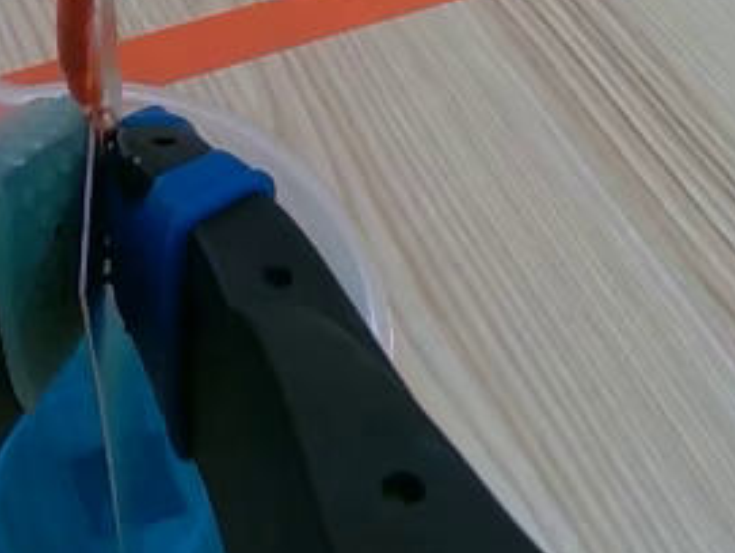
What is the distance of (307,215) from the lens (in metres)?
0.280

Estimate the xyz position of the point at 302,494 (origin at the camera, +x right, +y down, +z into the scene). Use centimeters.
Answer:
(-0.4, 1.4, 7.1)

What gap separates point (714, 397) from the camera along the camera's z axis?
0.277 metres

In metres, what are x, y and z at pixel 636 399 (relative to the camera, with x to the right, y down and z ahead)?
(0.063, 0.028, 0.272)

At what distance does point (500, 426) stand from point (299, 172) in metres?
0.083

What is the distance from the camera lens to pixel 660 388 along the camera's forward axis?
0.275 metres

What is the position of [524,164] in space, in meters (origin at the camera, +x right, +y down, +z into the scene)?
(0.043, -0.032, 0.301)

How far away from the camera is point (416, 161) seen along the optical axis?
0.296 metres

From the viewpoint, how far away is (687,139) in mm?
315

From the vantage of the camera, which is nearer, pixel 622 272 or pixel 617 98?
pixel 622 272

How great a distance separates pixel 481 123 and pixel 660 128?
0.170 ft

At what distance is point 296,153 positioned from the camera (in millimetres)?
291

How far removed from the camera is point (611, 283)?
28.7 centimetres

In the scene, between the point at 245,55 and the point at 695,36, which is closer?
the point at 245,55

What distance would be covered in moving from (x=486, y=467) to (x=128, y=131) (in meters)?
0.164

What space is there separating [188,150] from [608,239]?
0.202 m

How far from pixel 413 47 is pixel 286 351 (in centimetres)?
24.7

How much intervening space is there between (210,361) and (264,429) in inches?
0.66

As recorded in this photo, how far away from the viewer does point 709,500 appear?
0.263 m

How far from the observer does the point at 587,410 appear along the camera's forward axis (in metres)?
0.269

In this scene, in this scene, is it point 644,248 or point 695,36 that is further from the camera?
point 695,36
